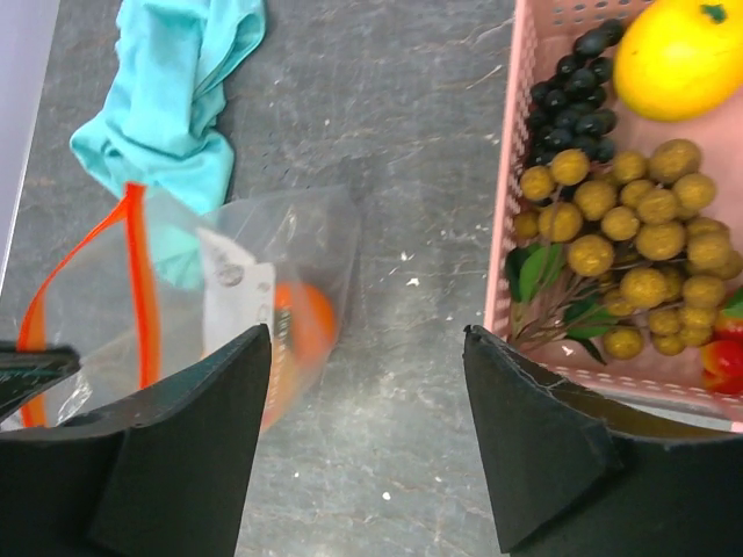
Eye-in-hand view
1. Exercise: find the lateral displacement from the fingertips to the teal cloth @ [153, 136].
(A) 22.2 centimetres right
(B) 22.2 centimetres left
B
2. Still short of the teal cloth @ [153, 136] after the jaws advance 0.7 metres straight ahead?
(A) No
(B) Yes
A
